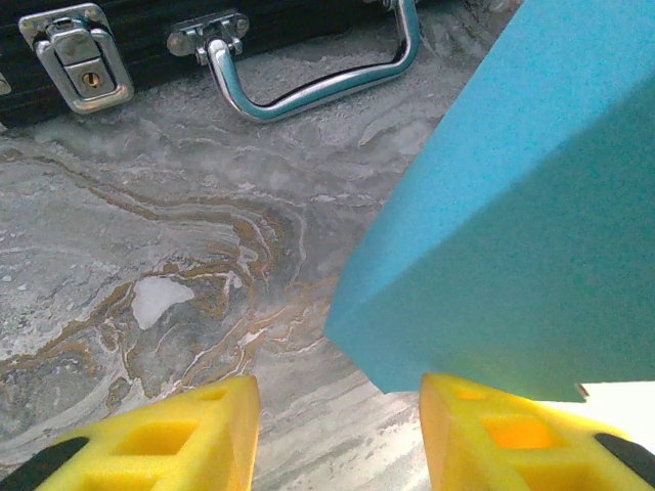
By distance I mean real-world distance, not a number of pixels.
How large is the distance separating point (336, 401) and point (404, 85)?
0.157 m

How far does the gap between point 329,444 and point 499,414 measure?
0.264ft

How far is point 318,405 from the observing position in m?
0.139

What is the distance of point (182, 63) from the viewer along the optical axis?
17.6cm

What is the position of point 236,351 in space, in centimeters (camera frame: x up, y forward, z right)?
(-3.8, 14.3, -3.4)

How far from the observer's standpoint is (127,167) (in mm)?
169

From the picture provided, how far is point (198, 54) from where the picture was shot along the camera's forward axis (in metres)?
0.160

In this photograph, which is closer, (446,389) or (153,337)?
(446,389)

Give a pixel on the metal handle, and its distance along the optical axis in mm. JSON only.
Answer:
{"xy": [308, 86], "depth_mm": 185}

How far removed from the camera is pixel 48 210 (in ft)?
0.515

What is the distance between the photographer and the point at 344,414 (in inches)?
5.46

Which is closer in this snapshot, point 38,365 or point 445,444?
point 445,444

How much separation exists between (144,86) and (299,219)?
0.092 metres

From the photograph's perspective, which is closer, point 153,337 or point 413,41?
point 153,337

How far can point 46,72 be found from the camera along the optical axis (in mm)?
147

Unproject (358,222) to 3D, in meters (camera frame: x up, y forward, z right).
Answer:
(0.010, 0.171, 0.011)

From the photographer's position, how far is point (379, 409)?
14.1cm

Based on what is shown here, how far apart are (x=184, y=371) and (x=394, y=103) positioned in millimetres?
154
